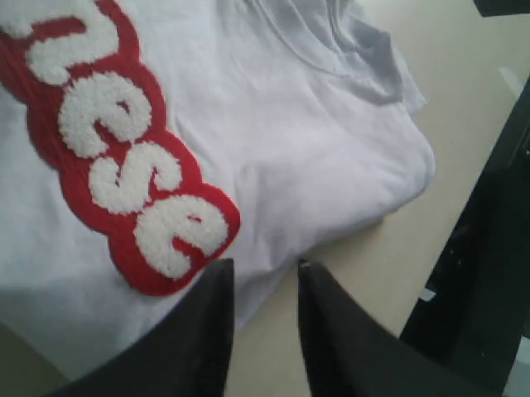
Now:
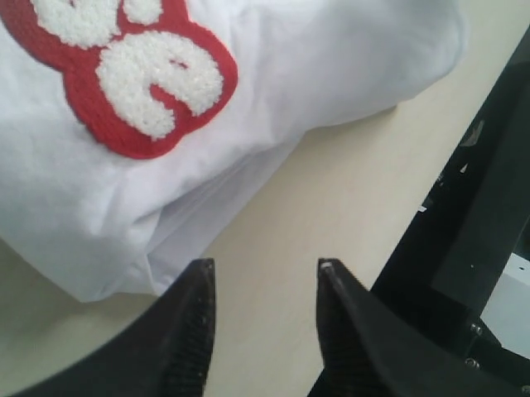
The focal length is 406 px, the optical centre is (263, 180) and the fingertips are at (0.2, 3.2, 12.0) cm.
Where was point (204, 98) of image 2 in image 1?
[214, 243]
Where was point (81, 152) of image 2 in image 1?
[119, 297]
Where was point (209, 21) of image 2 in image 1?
[218, 180]
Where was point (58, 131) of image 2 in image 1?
[103, 283]
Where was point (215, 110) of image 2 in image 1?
[222, 250]
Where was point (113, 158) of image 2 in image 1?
[143, 298]
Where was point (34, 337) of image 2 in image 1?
out of view
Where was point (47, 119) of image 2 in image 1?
[96, 274]
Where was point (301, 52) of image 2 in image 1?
[291, 193]
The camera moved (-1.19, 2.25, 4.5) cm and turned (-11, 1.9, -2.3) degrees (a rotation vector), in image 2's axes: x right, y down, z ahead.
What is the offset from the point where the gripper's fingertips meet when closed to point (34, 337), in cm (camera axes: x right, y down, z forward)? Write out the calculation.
Match in image 1: out of view, so can't triangulate
Estimated depth ≈ 18.8 cm
Right of the camera = (x - centre x) * depth / focal length = (34 - 263) * 18.8 / 406 = -10.6 cm
Down from the camera = (y - centre y) * depth / focal length = (337 - 180) * 18.8 / 406 = 7.3 cm
Offset = (right, down, depth) - fingertips = (-10.6, 7.3, 18.8) - (0.2, 3.2, 12.0) = (-10.8, 4.1, 6.8) cm
Between the fingers? no
